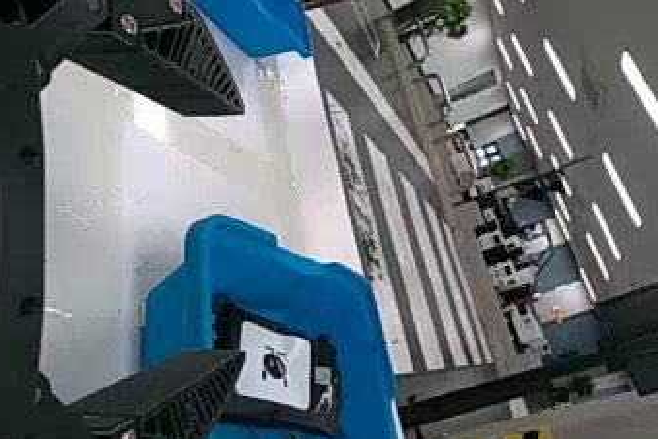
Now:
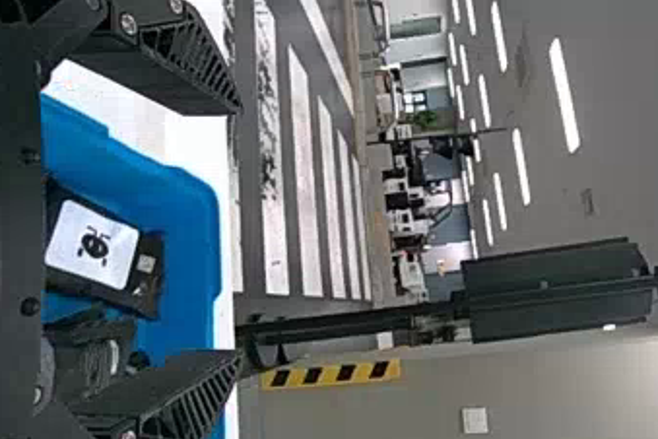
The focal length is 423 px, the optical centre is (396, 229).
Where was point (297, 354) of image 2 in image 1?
[435, 434]
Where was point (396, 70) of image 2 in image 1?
[464, 130]
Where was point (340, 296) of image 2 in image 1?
[462, 364]
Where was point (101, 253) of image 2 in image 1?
[282, 372]
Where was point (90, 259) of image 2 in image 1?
[273, 380]
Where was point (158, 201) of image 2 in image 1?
[317, 304]
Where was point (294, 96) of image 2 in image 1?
[378, 177]
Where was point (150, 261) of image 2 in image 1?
[326, 371]
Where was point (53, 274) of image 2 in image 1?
[245, 404]
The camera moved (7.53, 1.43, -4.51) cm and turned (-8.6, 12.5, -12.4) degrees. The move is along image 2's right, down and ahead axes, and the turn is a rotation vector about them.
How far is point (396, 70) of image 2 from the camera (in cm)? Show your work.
In image 1: (464, 130)
Lens distortion: small
Corrected for the turn = (464, 130) rotated by (8.6, -12.5, 12.4) degrees = (400, 70)
Shift in x = 400 - 396 = 4 px, too small to triangulate
Depth by eye ≈ 730.9 cm
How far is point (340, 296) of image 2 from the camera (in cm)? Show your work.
In image 1: (462, 364)
Lens distortion: small
Corrected for the turn = (462, 364) rotated by (8.6, -12.5, 12.4) degrees = (346, 297)
Shift in x = 346 - 340 = 6 px, too small to triangulate
Depth by eye ≈ 460.3 cm
